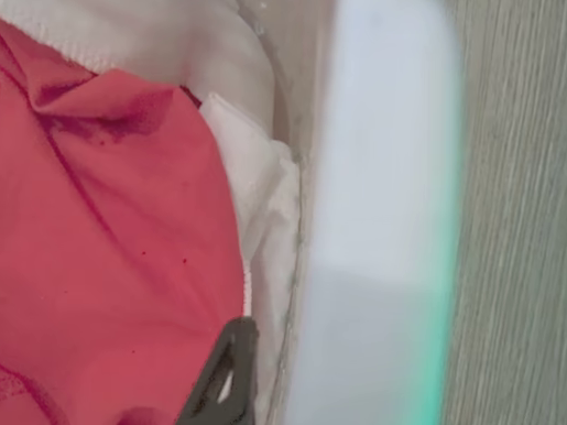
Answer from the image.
Input: Distance of pixel (107, 400) from the lens in centimeters? Leave out the unit.
Output: 16.9
Input: Give me the depth of pixel (15, 231). (Unit: centimeters) Leave out the unit.
Output: 15.9
Input: Please compare pixel (489, 10) and pixel (106, 137) and say which is nearer to the camera.
Output: pixel (106, 137)
Input: Quick one: depth of pixel (69, 159) in centimeters? Leave out the unit.
Output: 16.1
Input: From the camera, how far is pixel (492, 23) in centimeters? Leave out the unit.
Output: 19.7
Input: At what distance from the camera does pixel (228, 218) appear in centimeters? Leave out the unit.
Output: 15.5
Input: Any idea how far pixel (106, 137) is from pixel (492, 23) in centimeters? Leave out the unit.
Output: 13.9
